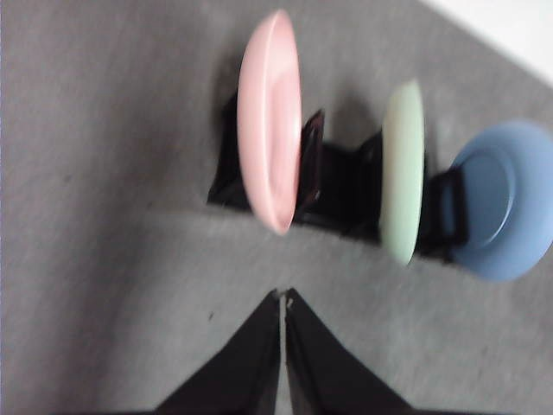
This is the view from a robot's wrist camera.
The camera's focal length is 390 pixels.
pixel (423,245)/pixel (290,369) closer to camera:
Pixel (290,369).
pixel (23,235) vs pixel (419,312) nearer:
Pixel (23,235).
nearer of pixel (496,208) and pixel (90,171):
Pixel (90,171).
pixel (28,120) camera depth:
34.6 cm.
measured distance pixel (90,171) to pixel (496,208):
41.9 cm.
